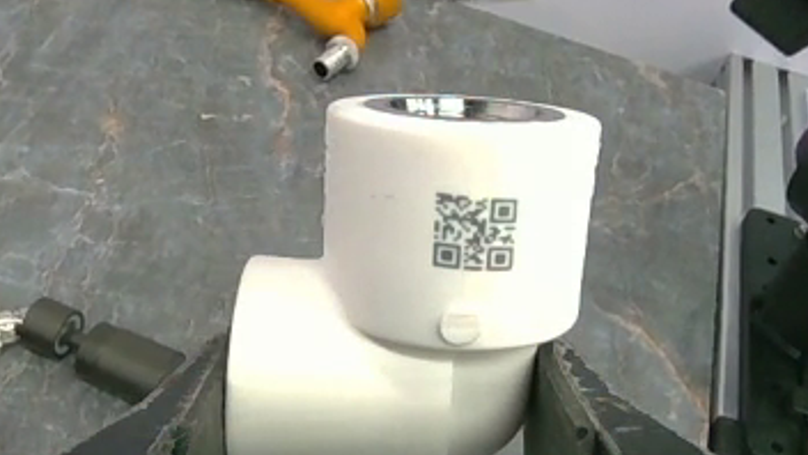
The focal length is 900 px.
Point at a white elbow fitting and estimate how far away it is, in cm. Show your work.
Location: (379, 352)
Opposite edges: (245, 275), (578, 316)
Size in the image = √((578 - 245)² + (316 - 275)²) = 336 px
Physical size ≈ 4.8 cm
Depth = focal length × physical size / size in the image = 900 × 4.8 / 336 = 12.9 cm
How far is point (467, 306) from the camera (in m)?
0.116
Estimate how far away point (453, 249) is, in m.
0.115
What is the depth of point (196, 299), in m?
0.447
